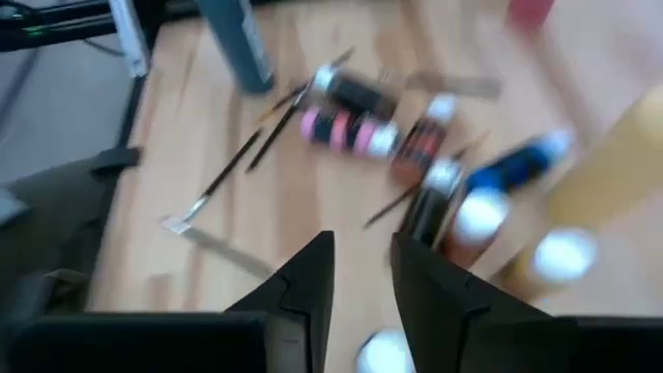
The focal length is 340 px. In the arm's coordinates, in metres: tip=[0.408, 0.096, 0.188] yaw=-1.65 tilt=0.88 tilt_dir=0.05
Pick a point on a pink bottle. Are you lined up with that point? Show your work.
Pink bottle: at (347, 128)
Going straight down, the gripper lands at: (382, 325)
Offset right in the image ~ -0.022 m
Offset up in the image ~ 0.183 m
Image right, in the arm's axes = (cos(yaw), sin(yaw)) = (cos(-1.65), sin(-1.65)) = (-0.079, -0.997)
Image up, in the arm's axes = (-sin(yaw), cos(yaw)) = (0.997, -0.079)
Move = offset right * image right + offset up * image up = -0.022 * (-0.079, -0.997) + 0.183 * (0.997, -0.079) = (0.184, 0.007) m
Goal = tip + move = (0.408, 0.096) + (0.184, 0.007) = (0.592, 0.103) m
Length of the move = sqrt(0.184**2 + 0.007**2) = 0.184 m
Lined up (within 0.02 m)? 0.184 >= 0.02, so no
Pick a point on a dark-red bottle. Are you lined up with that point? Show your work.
Dark-red bottle: at (425, 139)
Going straight down, the gripper lands at: (382, 325)
Offset right in the image ~ 0.054 m
Offset up in the image ~ 0.165 m
Image right, in the arm's axes = (cos(yaw), sin(yaw)) = (cos(-1.65), sin(-1.65)) = (-0.079, -0.997)
Image up, in the arm's axes = (-sin(yaw), cos(yaw)) = (0.997, -0.079)
Move = offset right * image right + offset up * image up = 0.054 * (-0.079, -0.997) + 0.165 * (0.997, -0.079) = (0.160, -0.067) m
Goal = tip + move = (0.408, 0.096) + (0.160, -0.067) = (0.568, 0.029) m
Length of the move = sqrt(0.160**2 + (-0.067)**2) = 0.173 m
Lined up (within 0.02 m)? 0.173 >= 0.02, so no
